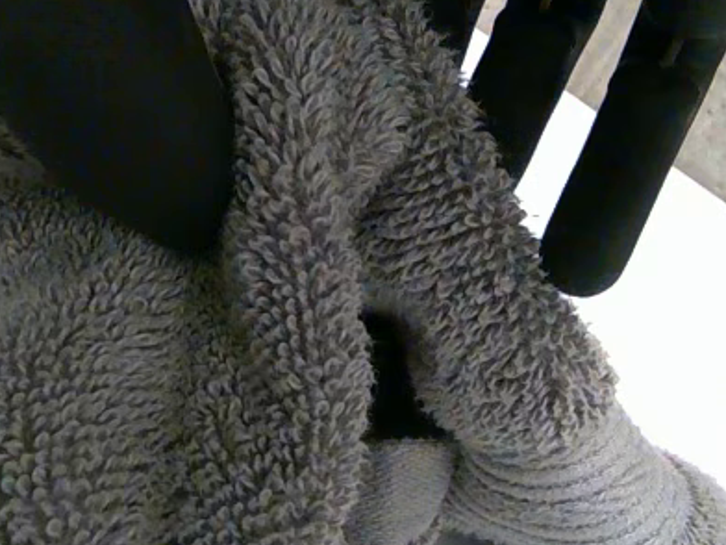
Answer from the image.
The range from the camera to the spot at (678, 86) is 0.12m.
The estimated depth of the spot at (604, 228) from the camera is 0.13m.
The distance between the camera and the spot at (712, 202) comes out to 0.64m.
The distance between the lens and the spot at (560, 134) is 0.59m.
